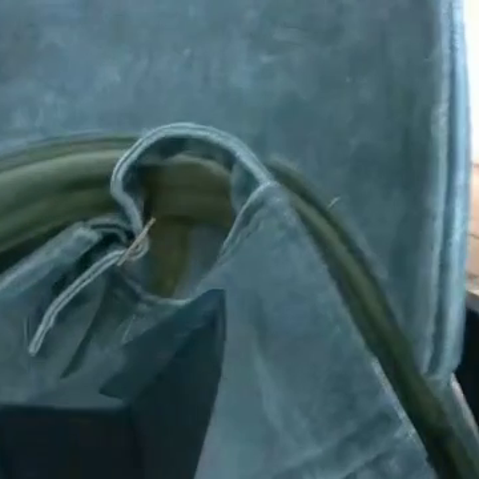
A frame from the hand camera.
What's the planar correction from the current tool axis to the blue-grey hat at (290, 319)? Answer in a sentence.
It needs 0.5 in left and 0.1 in down.
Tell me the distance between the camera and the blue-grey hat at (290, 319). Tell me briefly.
Looks like 4.4 in.
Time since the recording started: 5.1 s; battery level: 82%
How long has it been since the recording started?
5.1 s
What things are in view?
Blue-grey fabric, an olive-green band, a rounded opening with a loose strip of fabric, and a dark angular shape.
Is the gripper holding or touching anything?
The dark gripper part at the lower left appears to be against the blue-grey fabric, but a firm grip can't be seen.
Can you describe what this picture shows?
It is a close-up of a blue-grey fabric item with an olive-green band and a rounded opening, with a dark angular shape at the lower left.
